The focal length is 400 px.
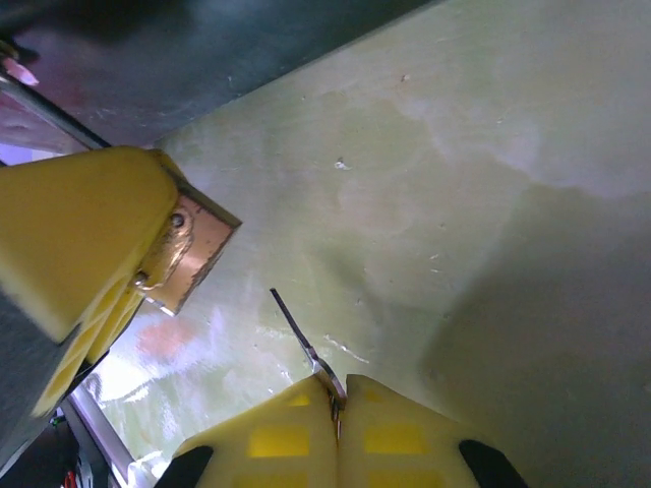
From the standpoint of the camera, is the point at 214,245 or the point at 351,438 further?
the point at 214,245

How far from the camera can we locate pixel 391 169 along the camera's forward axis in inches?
3.62

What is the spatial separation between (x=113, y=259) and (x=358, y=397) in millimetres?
56

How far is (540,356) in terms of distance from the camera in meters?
0.069

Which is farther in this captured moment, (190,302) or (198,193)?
(190,302)

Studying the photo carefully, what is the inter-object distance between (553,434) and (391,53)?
8.4 centimetres

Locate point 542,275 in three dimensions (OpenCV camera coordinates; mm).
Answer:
(37, 5, 68)

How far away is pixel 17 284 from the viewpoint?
0.218 ft

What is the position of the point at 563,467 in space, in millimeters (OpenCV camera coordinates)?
(40, 38, 67)

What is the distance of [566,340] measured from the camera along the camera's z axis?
66mm

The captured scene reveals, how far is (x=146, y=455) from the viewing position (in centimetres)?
22.9

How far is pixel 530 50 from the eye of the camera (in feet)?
0.224

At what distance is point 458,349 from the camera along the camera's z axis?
8.1cm

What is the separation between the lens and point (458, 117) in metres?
0.079

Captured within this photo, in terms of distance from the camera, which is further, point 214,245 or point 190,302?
point 190,302

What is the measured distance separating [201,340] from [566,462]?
0.140m
